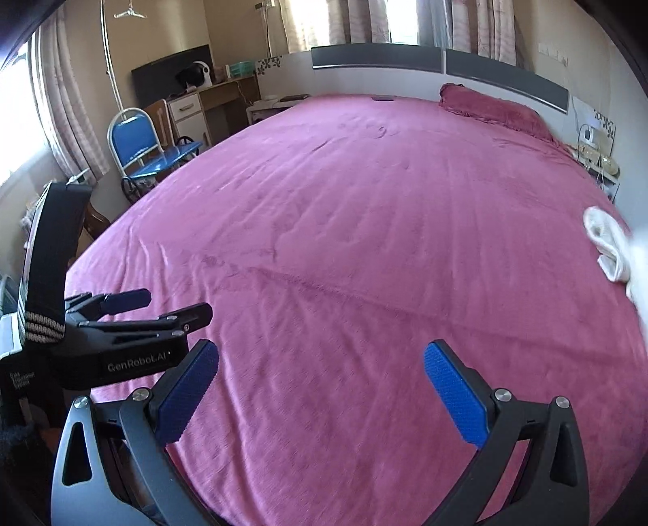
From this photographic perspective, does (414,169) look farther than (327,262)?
Yes

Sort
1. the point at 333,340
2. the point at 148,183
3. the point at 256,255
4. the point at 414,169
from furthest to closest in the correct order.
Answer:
the point at 148,183, the point at 414,169, the point at 256,255, the point at 333,340

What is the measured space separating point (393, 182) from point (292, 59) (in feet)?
5.83

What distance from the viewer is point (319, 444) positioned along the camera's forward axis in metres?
0.19

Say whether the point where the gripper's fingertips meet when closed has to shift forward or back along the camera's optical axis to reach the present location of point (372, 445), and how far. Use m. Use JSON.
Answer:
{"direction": "forward", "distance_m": 0.051}

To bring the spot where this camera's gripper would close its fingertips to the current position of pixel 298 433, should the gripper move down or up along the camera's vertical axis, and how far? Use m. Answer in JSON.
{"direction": "down", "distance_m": 0.111}

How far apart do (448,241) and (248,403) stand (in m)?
0.35

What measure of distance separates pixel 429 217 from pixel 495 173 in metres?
0.36

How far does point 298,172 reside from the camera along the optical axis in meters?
0.57

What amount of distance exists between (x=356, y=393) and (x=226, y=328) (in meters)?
0.17

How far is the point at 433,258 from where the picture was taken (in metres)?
0.33

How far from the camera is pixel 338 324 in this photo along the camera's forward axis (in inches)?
10.85

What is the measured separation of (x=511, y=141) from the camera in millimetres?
742

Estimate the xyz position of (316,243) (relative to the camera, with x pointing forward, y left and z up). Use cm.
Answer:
(37.8, 0.4, 4.2)

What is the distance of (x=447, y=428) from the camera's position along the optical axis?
17.7 centimetres

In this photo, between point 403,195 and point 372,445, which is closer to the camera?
point 372,445

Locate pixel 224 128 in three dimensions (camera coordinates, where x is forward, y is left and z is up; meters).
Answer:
(1.870, 0.841, 1.268)

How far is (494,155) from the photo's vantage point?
615 millimetres

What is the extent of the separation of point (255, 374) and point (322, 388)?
0.236ft

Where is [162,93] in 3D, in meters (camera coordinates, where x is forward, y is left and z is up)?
(1.273, 1.203, 1.359)

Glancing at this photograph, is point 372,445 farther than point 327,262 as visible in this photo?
No

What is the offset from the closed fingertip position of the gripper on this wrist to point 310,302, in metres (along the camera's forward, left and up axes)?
(0.172, 0.012, -0.002)

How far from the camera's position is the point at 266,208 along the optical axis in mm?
468

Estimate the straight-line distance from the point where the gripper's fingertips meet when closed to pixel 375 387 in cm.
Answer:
12.8

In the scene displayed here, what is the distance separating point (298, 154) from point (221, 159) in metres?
0.28

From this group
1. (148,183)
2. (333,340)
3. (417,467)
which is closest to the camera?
(417,467)

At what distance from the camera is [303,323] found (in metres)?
0.28
